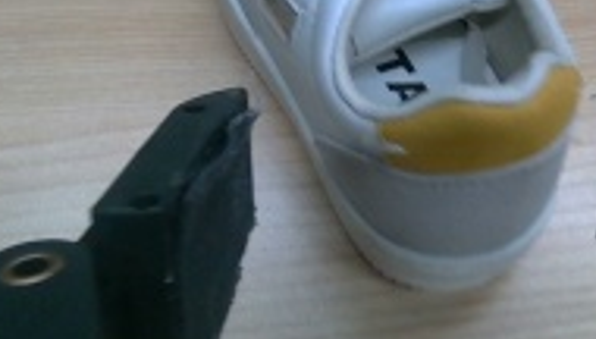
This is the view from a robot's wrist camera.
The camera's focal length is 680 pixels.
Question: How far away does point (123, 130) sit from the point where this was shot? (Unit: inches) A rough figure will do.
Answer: 8 in

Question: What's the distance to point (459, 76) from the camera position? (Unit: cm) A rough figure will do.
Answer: 17 cm

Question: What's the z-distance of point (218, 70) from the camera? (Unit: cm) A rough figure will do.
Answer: 22 cm

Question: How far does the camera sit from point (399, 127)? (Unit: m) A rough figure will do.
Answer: 0.14 m

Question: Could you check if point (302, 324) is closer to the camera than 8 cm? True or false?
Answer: false

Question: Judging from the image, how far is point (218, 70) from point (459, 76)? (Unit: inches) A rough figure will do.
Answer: 3 in

